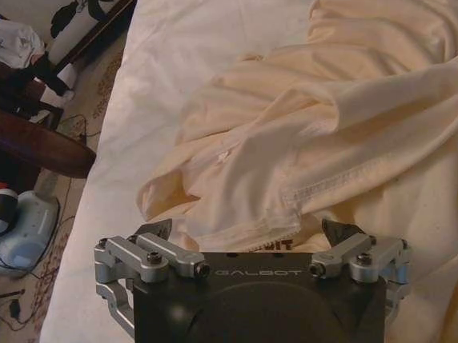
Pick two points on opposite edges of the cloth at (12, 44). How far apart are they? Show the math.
Physical size ≈ 44.5 cm
Opposite edges: (12, 21), (12, 67)
Size in pixels = 67 - 21 = 46 px
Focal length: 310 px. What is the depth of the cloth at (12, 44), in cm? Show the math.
Distance from the camera = focal length × physical size / size in pixels = 310 × 44.5 / 46 = 299.9 cm
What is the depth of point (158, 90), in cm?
59.6
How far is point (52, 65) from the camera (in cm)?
331.5
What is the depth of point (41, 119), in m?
3.434
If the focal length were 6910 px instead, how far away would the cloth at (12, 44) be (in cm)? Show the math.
Distance from the camera = focal length × physical size / size in pixels = 6910 × 44.5 / 46 = 6684.7 cm
